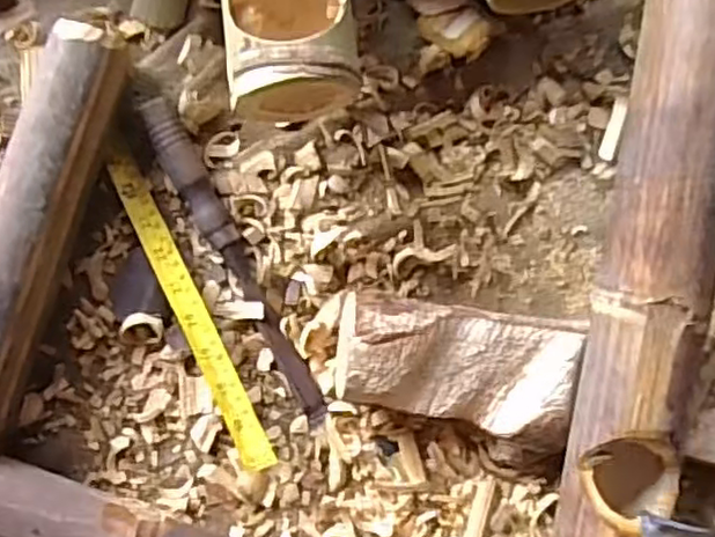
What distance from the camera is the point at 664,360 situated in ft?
1.39

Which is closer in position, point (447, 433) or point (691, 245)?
point (691, 245)

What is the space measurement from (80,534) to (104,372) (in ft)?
0.36

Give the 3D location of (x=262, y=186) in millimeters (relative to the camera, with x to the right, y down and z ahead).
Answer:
(-66, -56, 516)

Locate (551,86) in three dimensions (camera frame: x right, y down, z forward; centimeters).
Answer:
(12.9, -12.3, 53.2)

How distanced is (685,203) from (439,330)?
0.489ft

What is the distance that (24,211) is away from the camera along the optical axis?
0.45 meters

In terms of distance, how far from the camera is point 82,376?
0.50m

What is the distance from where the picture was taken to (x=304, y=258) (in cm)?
51.4

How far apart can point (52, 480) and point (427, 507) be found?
9.60 inches

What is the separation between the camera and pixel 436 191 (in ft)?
1.72

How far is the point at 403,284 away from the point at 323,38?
186 millimetres

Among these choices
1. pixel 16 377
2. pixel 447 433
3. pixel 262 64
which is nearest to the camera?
pixel 262 64

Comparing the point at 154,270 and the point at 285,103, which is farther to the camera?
the point at 154,270

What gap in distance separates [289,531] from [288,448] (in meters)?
0.06

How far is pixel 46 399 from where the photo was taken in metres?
0.50

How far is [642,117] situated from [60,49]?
0.35m

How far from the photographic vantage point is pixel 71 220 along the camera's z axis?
18.47 inches

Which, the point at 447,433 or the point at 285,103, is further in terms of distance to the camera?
the point at 447,433

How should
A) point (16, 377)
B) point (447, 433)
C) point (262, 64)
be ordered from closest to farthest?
point (262, 64)
point (16, 377)
point (447, 433)

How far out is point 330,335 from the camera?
0.51 metres

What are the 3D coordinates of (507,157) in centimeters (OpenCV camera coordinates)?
(9.9, -7.4, 52.6)

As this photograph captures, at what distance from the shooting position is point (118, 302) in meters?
0.51
